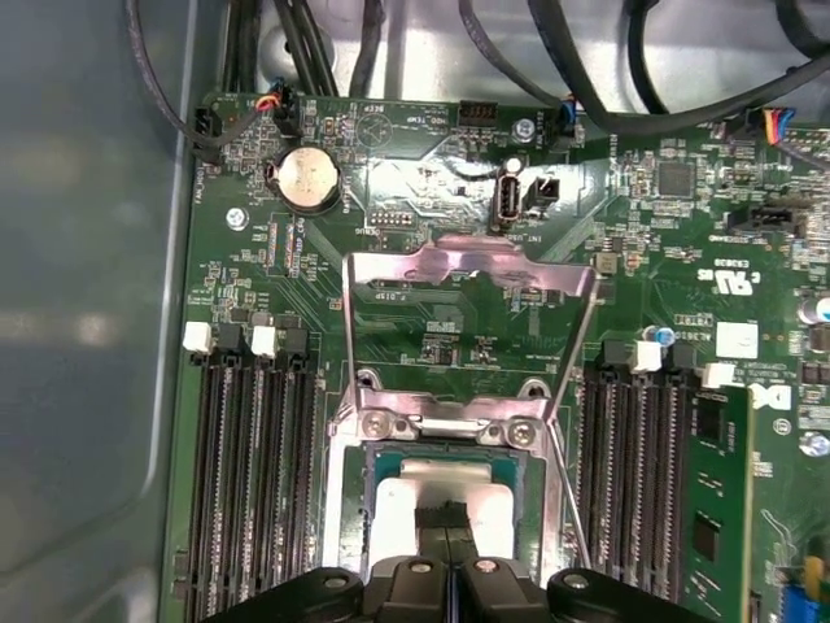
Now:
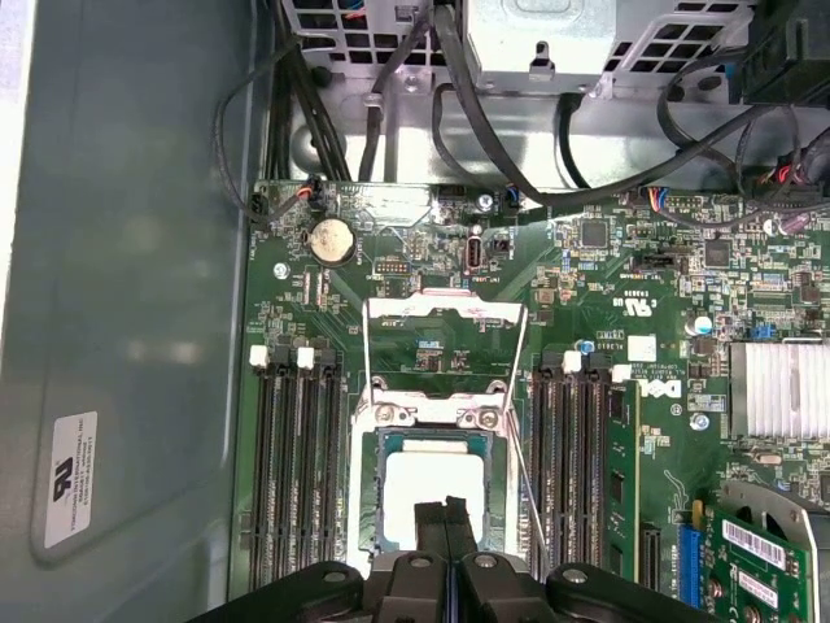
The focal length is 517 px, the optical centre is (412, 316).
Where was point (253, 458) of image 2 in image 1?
[193, 478]
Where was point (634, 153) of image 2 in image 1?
[728, 73]
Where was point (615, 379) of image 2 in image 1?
[708, 384]
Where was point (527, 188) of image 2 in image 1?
[591, 104]
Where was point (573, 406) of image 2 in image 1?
[640, 418]
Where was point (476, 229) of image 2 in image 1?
[513, 164]
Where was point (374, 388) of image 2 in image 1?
[361, 386]
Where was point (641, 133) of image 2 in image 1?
[739, 43]
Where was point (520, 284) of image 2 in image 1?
[570, 246]
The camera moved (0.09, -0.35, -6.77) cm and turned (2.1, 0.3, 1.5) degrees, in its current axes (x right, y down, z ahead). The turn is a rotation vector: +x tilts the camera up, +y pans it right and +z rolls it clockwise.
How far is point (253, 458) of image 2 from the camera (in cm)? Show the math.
In image 1: (193, 478)
Lens distortion: small
Without the rotation = (193, 478) rotated by (-2.1, -0.3, -1.5) degrees = (192, 505)
Disparity in x = 192 - 253 = -61 px
Pixels from centre = 192 - 412 = -220 px
Depth = (focal length * move right - pixels from centre * move ahead) / disparity = (517 * 0.09 - (-220) * (-6.77)) / (-61) = (46.53 - 1489.4) / (-61) = -1442.87 / (-61) = 23.7 cm
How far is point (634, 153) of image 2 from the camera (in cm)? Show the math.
In image 1: (728, 73)
Lens distortion: small
Without the rotation = (728, 73) rotated by (-2.1, -0.3, -1.5) degrees = (713, 89)
Disparity in x = 713 - 634 = 79 px
Pixels from centre = 713 - 412 = 301 px
Depth = (focal length * move right - pixels from centre * move ahead) / disparity = (517 * 0.09 - 301 * (-6.77)) / 79 = (46.53 - (-2037.77)) / 79 = 2084.3 / 79 = 26.4 cm
